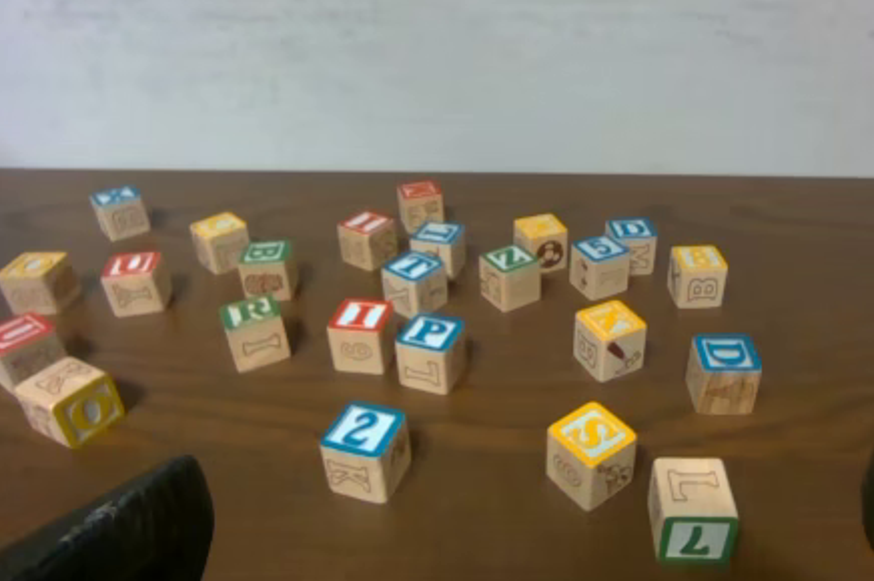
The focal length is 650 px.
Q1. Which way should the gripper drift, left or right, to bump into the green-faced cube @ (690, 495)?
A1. right

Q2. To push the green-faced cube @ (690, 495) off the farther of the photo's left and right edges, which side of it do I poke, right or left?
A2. right

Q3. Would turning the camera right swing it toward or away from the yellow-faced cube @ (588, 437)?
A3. toward

